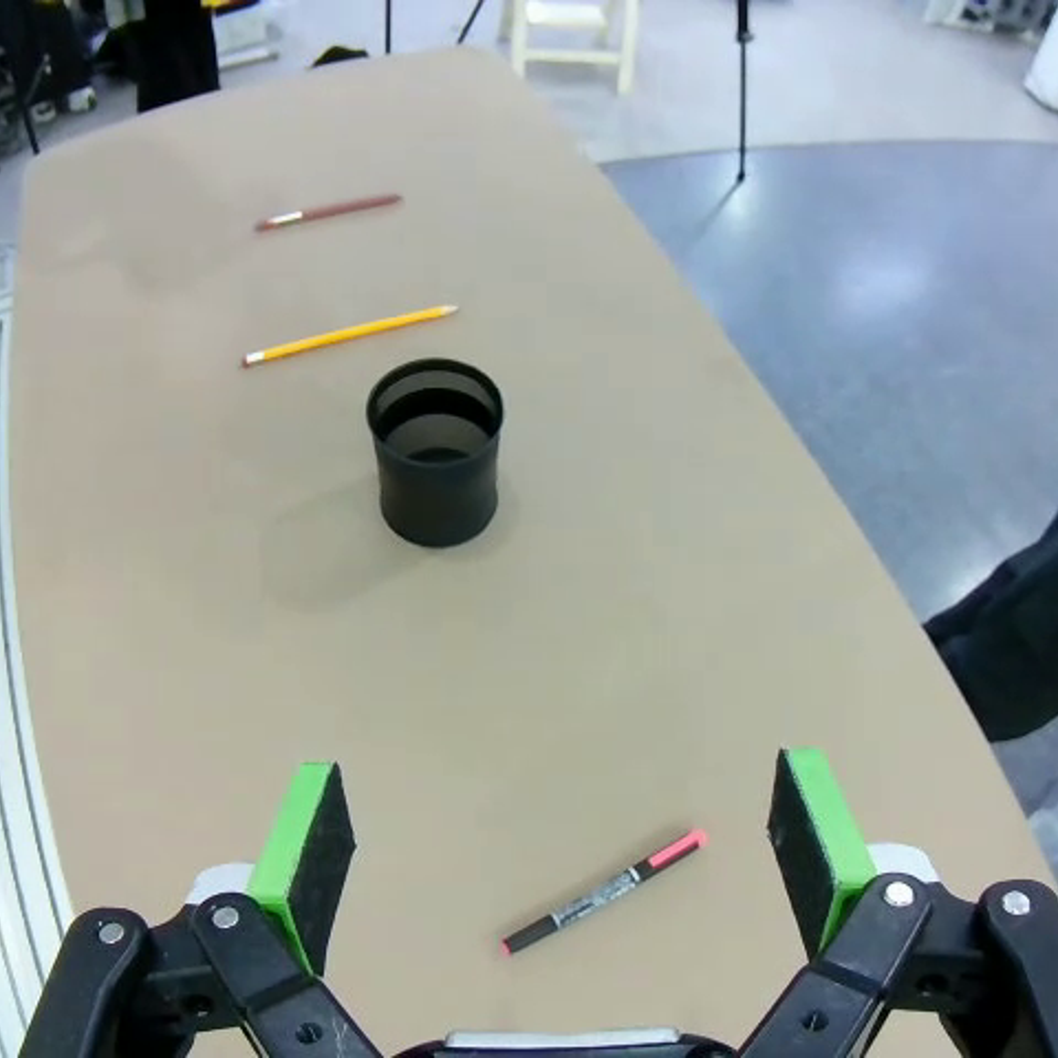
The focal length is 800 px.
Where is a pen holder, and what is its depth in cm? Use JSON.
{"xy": [437, 408], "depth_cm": 52.3}
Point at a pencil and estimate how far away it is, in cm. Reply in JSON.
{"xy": [441, 309], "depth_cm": 63.9}
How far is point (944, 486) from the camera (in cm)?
182.7
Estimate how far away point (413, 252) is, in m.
0.676
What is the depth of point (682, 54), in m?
2.805
